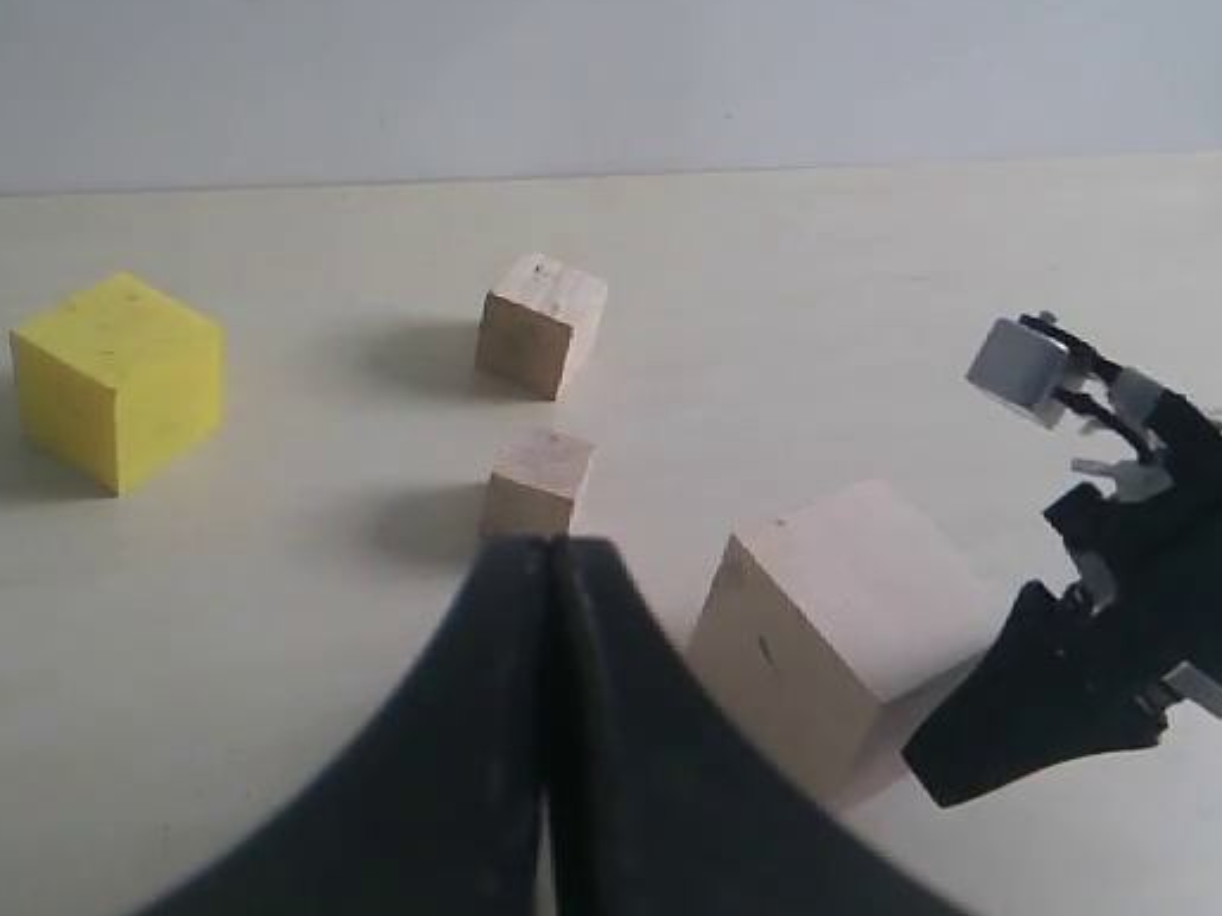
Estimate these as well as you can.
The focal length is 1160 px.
If the image were flipped top-to-bottom, would the plywood cube at (542,316) lie to the left or right of the yellow cube at (115,366)?

right

Scanning the photo from top to bottom, do you reach the smallest pale cube at (537,482) after the plywood cube at (542,316)?

yes

Moving sideways at a steady speed, the yellow cube at (115,366) would exit the picture quickest by heading which way, right or left?

left

